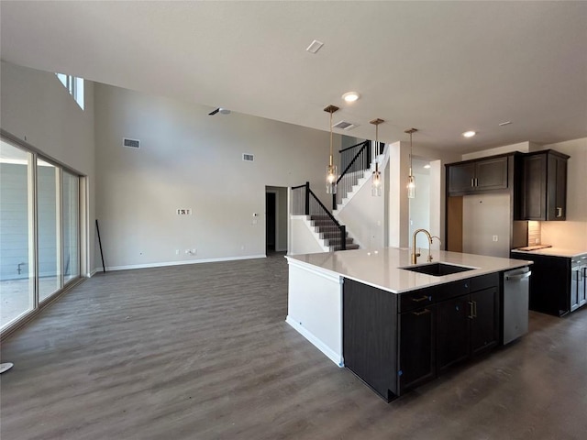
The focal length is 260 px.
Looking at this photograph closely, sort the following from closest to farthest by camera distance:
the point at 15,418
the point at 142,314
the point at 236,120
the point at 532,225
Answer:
the point at 15,418 < the point at 142,314 < the point at 532,225 < the point at 236,120

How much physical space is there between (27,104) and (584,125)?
7404mm

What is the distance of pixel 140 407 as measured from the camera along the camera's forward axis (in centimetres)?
183

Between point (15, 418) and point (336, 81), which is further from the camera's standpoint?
point (336, 81)

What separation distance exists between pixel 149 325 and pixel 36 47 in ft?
9.68

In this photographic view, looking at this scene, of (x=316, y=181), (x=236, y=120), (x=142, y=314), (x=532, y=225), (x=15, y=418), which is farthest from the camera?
(x=316, y=181)

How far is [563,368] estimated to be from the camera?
7.63ft

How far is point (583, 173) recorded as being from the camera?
13.9ft

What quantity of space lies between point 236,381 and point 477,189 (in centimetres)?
490

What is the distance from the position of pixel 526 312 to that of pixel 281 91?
366cm

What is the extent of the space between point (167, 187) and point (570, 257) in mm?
8132

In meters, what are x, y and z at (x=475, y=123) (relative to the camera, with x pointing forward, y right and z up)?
(3.62, 2.58, 1.37)

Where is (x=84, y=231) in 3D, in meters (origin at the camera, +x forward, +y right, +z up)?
(5.52, -4.50, -0.25)

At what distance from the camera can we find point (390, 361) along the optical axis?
6.17ft

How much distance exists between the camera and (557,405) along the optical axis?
1.87 m

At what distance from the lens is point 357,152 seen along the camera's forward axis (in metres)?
8.13

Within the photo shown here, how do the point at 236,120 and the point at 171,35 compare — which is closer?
the point at 171,35

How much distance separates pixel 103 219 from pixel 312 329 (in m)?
6.11

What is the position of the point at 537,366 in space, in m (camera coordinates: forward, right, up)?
(2.36, 2.25, -1.35)

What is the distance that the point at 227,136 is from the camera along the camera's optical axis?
7773 mm

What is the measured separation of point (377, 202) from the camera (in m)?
6.61

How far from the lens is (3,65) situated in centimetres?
267

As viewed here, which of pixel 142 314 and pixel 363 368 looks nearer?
pixel 363 368
